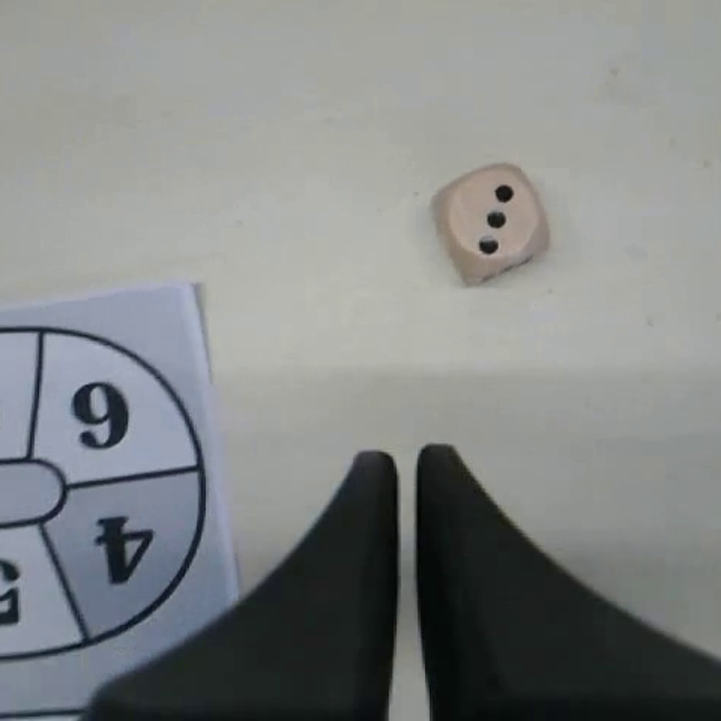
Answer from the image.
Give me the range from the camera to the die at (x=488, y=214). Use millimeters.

217 mm

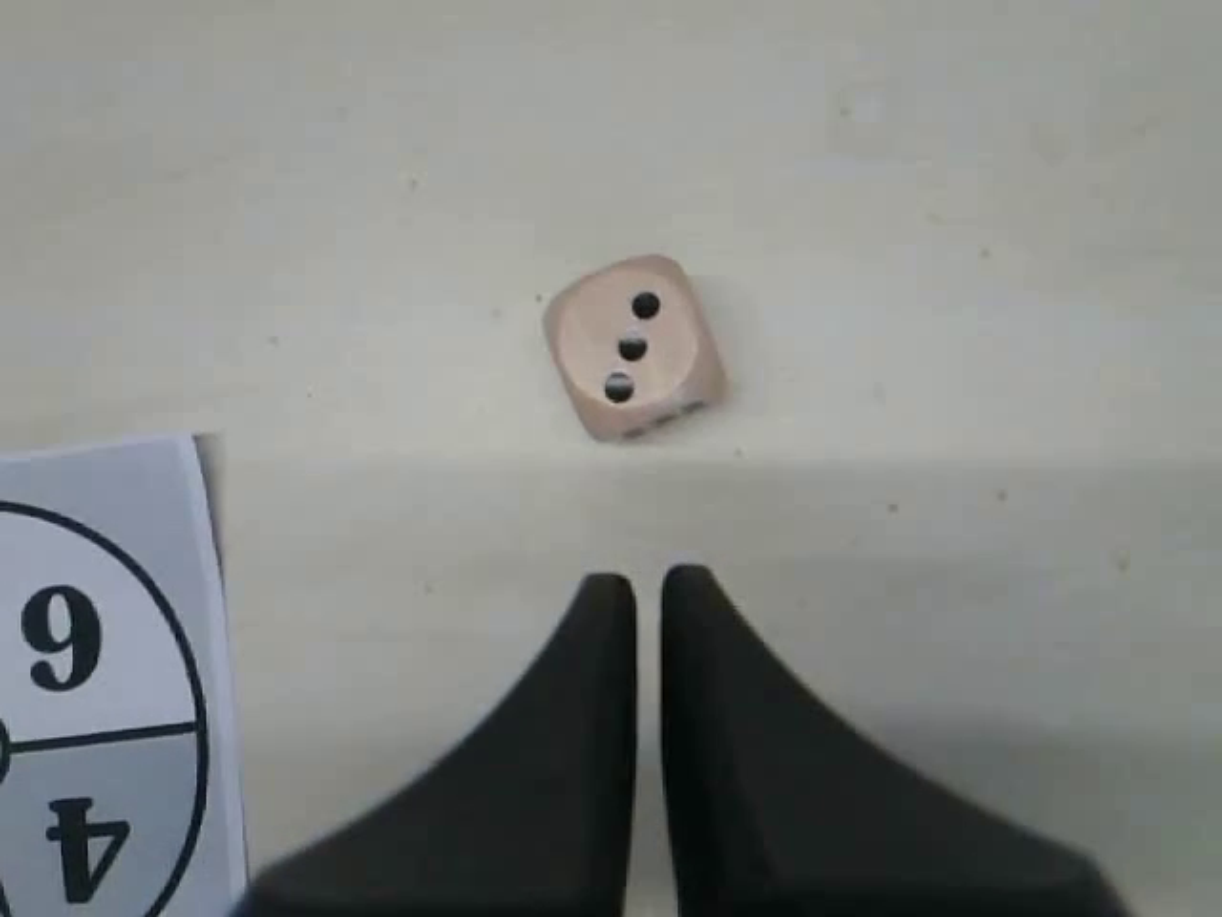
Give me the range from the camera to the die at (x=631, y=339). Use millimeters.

171 mm

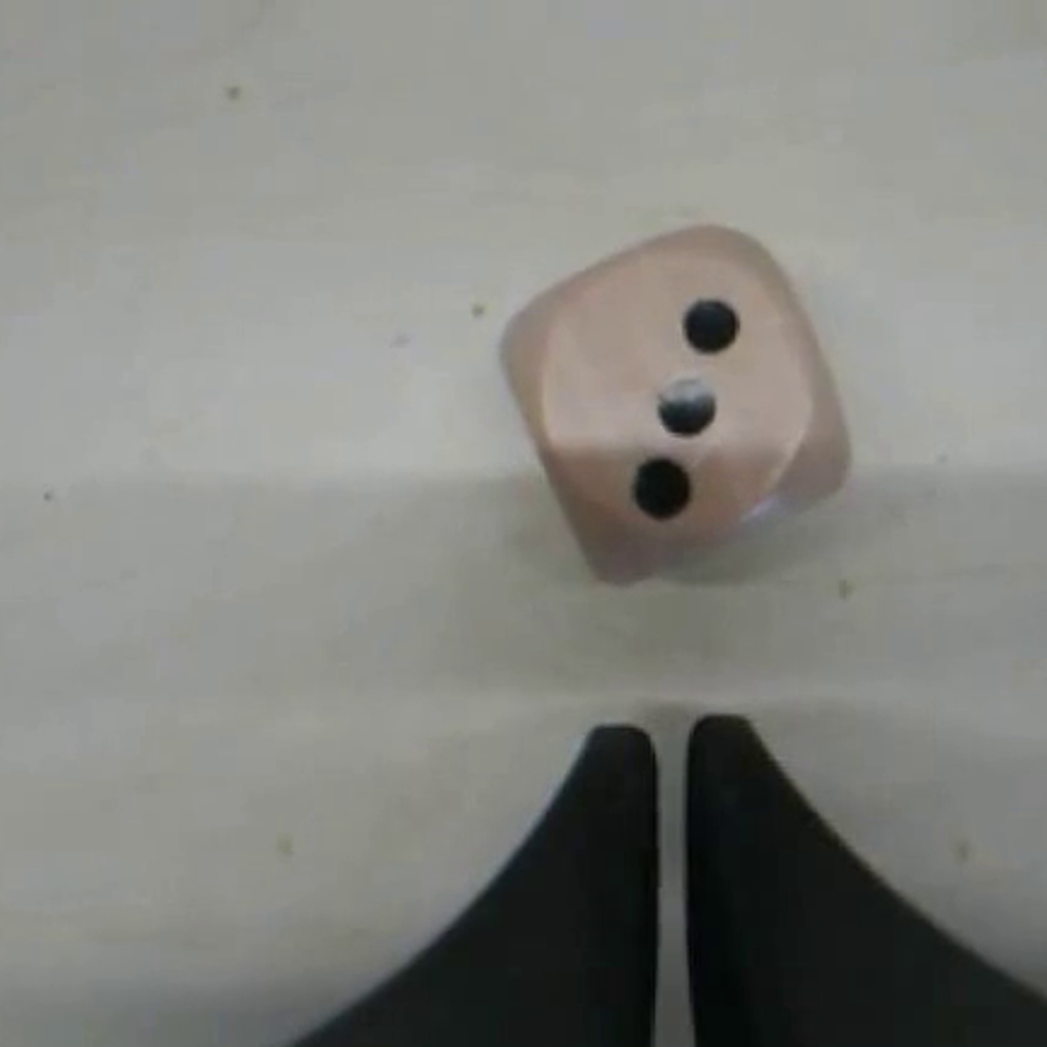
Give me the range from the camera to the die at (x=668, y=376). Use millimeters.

111 mm

